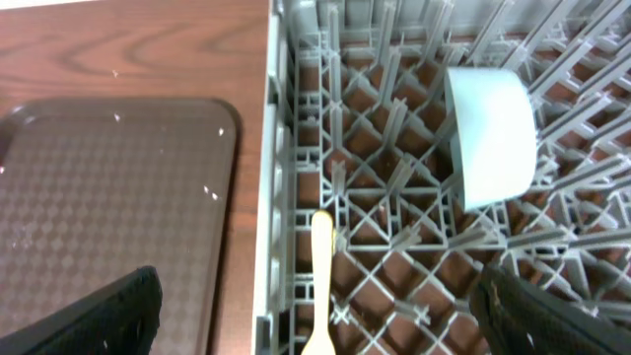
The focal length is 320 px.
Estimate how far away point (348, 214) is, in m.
0.309
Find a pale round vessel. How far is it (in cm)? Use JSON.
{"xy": [490, 133], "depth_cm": 21.5}
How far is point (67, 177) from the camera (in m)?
0.365
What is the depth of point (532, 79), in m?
0.342
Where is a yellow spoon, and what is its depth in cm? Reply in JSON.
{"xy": [322, 266], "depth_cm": 28.8}
